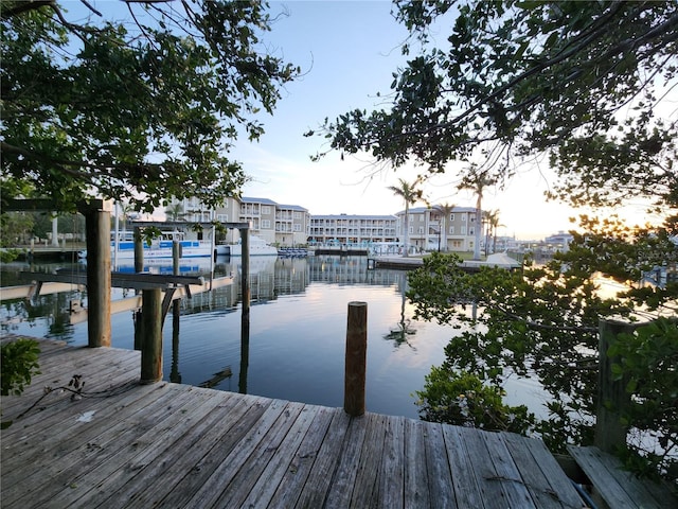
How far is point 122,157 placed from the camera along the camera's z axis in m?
3.21

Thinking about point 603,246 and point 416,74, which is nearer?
point 416,74

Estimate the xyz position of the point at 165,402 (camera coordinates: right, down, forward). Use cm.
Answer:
(-197, 168, 366)

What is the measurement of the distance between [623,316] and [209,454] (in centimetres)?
419

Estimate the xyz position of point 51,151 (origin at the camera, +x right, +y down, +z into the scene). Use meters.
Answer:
(-2.50, -0.90, 2.80)

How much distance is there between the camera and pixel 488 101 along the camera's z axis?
245 centimetres

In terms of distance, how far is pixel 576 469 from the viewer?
9.09 feet

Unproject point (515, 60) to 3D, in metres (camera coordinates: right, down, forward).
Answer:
(1.17, -1.28, 2.14)

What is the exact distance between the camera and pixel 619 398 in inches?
104

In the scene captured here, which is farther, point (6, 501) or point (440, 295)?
point (440, 295)

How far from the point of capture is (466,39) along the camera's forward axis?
2.36 meters

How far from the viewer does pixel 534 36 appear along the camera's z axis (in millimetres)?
2074

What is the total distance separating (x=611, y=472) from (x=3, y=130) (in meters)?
5.81

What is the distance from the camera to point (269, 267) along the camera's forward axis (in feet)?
121

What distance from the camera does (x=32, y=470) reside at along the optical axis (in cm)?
251

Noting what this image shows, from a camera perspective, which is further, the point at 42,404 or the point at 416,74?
the point at 42,404

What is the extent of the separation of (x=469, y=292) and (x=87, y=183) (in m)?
4.71

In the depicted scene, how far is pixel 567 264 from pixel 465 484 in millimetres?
2588

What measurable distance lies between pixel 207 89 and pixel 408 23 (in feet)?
7.57

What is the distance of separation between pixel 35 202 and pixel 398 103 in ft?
16.6

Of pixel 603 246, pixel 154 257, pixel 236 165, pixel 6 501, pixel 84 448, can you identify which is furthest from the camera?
pixel 154 257

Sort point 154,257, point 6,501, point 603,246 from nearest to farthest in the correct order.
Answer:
point 6,501
point 603,246
point 154,257

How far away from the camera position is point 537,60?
6.93 ft
